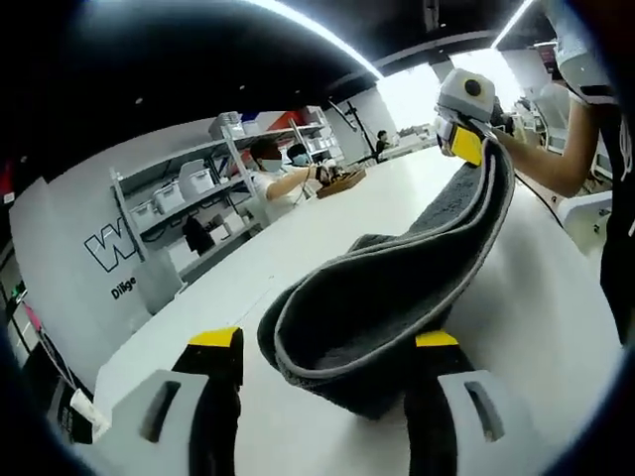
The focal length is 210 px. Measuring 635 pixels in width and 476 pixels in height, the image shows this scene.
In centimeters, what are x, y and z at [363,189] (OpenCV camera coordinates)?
(20.2, -23.1, 98.4)

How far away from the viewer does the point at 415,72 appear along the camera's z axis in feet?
13.05

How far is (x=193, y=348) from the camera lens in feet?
0.24

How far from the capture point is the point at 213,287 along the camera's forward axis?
637 millimetres

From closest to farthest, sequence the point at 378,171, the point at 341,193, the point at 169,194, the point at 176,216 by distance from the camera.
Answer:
the point at 341,193 → the point at 378,171 → the point at 169,194 → the point at 176,216

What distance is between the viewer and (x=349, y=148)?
555.6cm

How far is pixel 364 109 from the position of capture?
5.20 m

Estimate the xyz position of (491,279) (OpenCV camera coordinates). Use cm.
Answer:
(20.4, 5.0, 18.8)

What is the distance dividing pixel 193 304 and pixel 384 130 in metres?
5.74

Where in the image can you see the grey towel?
[397,289]

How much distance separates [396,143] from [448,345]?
380.0cm

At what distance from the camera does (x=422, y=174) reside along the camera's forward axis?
78.3 cm

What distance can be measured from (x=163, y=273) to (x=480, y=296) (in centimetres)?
181.3

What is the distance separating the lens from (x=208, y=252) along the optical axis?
191.6cm

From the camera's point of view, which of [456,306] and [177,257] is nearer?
[456,306]

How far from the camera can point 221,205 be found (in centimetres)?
273.7

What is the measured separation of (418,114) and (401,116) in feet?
1.60

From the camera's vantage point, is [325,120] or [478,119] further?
[325,120]
